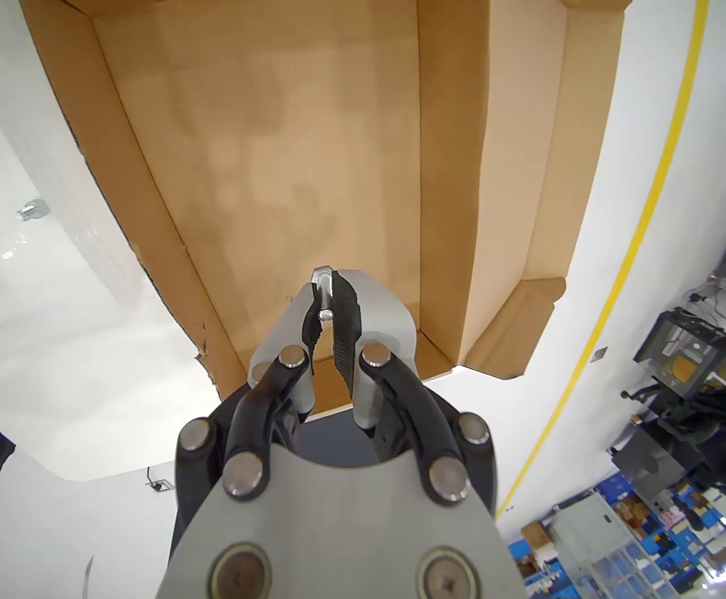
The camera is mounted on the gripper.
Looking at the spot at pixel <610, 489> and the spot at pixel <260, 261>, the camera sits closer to the spot at pixel <260, 261>.
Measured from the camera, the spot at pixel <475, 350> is 0.3 meters away.
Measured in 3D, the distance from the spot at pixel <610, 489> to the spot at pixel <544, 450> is 3.4 meters.
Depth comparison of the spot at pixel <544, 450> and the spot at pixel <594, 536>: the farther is the spot at pixel <594, 536>.
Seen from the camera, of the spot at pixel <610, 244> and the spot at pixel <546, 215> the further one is the spot at pixel <610, 244>.
